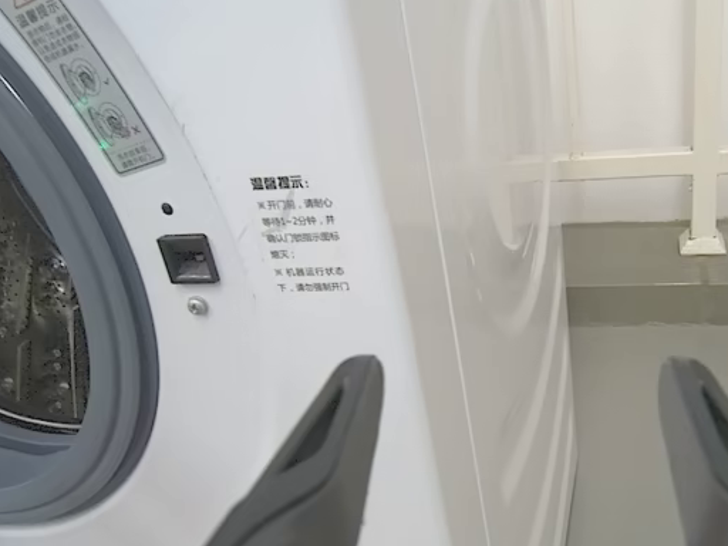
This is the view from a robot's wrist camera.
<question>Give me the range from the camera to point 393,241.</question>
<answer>About 272 millimeters.</answer>
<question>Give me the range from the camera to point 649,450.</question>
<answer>About 840 millimeters.</answer>
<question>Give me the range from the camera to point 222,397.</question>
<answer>About 358 millimeters.</answer>
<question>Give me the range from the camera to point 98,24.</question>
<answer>About 293 millimeters.</answer>
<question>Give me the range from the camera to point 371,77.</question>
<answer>About 256 millimeters.</answer>
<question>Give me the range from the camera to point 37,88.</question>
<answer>About 322 millimeters.</answer>
